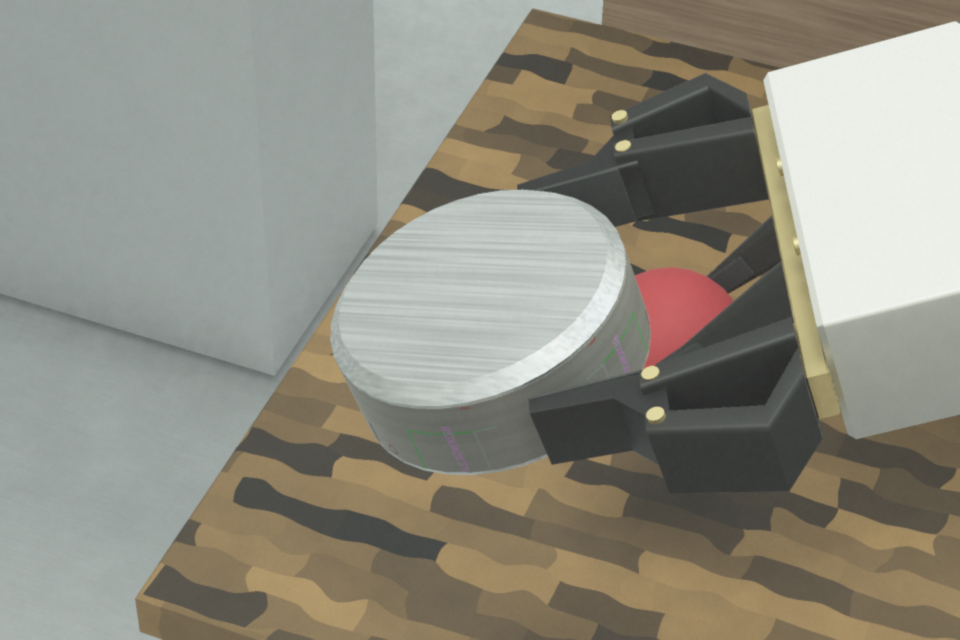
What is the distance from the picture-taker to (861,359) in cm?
51.0

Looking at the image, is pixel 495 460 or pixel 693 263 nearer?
pixel 495 460

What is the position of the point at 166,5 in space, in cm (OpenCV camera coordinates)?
(-27.0, -27.1, 177.6)

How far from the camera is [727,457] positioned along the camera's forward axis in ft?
1.661

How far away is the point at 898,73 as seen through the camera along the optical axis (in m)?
0.564

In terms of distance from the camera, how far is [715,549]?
1.005m

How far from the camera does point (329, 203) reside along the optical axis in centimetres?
205.4

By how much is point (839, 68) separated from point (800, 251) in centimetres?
7.0

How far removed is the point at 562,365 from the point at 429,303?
47mm

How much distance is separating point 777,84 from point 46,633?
1353 mm

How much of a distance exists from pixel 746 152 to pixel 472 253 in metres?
0.084

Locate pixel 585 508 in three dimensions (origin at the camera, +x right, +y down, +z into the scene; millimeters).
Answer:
(52, 94, 1023)

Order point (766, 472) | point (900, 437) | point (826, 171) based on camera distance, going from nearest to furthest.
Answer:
point (766, 472), point (826, 171), point (900, 437)

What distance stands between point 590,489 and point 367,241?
46.81 inches

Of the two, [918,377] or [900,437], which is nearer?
[918,377]

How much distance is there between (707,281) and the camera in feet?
2.905

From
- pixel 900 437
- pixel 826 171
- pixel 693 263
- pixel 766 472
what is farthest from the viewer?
pixel 693 263

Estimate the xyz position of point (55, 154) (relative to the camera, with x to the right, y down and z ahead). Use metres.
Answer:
(-0.402, -0.157, 1.952)

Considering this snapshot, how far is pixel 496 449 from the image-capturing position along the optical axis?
545mm

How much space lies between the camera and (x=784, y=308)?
82.6cm

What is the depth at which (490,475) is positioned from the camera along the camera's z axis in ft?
3.406

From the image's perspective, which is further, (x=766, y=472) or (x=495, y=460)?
(x=495, y=460)
